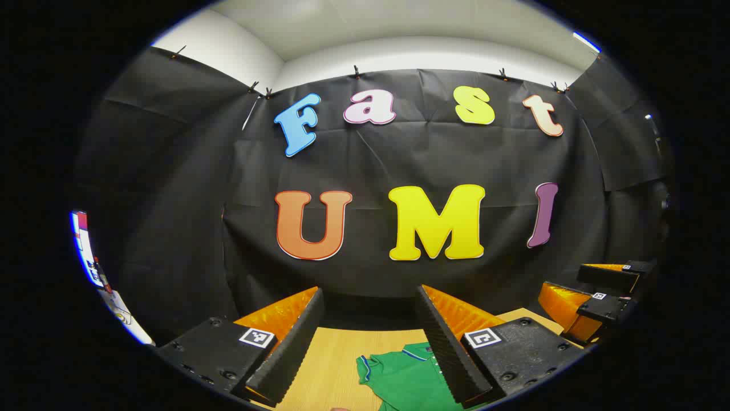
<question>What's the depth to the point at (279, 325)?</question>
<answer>8.0 centimeters.</answer>
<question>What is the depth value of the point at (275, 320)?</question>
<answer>8.4 centimeters.</answer>
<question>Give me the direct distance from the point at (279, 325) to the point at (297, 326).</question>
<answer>1.2 centimeters.</answer>
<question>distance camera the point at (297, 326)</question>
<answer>8.4 centimeters.</answer>
